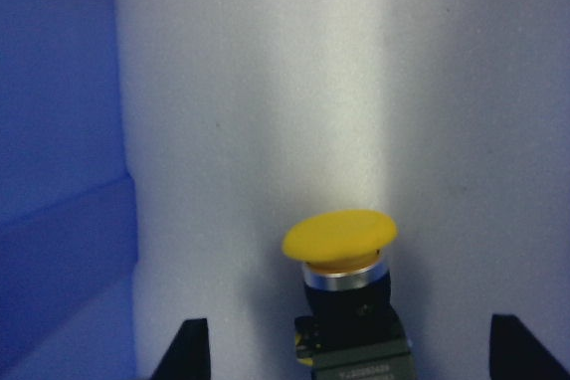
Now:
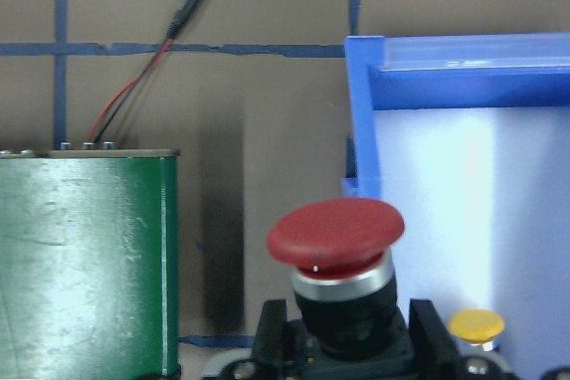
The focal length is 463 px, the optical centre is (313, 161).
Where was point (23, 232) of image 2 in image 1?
out of view
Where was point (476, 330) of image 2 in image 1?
[339, 250]
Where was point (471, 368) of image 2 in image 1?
on the gripper
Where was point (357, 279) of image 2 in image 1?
moved
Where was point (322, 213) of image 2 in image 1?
moved
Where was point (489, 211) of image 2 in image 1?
[381, 11]
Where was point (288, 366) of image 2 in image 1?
on the gripper
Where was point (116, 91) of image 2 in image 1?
out of view
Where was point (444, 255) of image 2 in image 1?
[286, 102]
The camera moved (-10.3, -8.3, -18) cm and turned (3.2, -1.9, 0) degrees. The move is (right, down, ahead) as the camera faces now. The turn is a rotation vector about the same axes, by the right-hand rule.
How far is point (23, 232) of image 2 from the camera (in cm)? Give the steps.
Same point in image 1: out of view, so can't triangulate
Depth by eye ≈ 31.1 cm
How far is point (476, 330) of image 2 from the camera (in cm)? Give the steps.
Same point in image 1: (339, 250)
Lens distortion: small
Corrected for the turn = (339, 250) rotated by (-3.2, 1.9, 0) degrees = (355, 277)
Disparity in x = 355 − 476 = -121 px
Pixels from centre = 355 − 313 = 42 px
Depth = (focal length × move right − pixels from centre × move ahead) ÷ disparity = (463 × (-10.3) − 42 × (-18)) ÷ (-121) = (-4768.9 − (-756)) ÷ (-121) = -4012.9 ÷ (-121) = 33.2 cm
